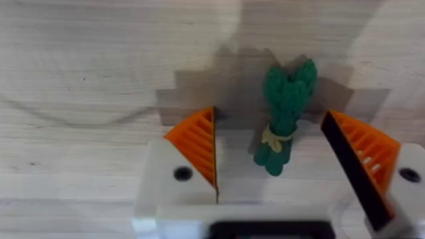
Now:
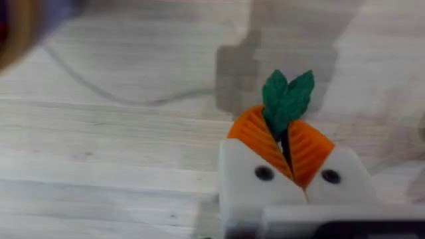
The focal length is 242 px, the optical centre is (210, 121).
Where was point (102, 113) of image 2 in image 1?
[43, 110]
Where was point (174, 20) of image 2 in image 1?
out of view
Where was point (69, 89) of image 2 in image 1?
out of view
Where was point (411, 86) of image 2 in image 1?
out of view
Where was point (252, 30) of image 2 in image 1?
out of view
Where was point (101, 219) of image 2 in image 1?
[64, 236]
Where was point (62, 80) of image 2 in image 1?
out of view
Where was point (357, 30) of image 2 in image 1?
out of view
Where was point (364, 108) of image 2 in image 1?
[405, 97]
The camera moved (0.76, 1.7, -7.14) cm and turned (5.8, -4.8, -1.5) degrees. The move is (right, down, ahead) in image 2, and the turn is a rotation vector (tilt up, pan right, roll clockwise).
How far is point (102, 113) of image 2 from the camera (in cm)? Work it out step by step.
Same point in image 1: (43, 110)
Lens distortion: small
Without the rotation = (43, 110) rotated by (-5.8, 4.8, 1.5) degrees = (71, 131)
Parallax in x = 71 - 102 = -31 px
Pixels from centre = 71 - 210 = -139 px
Depth = (focal length · move right - pixels from centre · move ahead) / parallax = (242 · 0.76 - (-139) · (-7.14)) / (-31) = (183.92 - 992.46) / (-31) = -808.54 / (-31) = 26.1 cm
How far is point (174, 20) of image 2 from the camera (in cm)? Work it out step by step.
Same point in image 1: out of view, so can't triangulate
Depth ≈ 20.9 cm
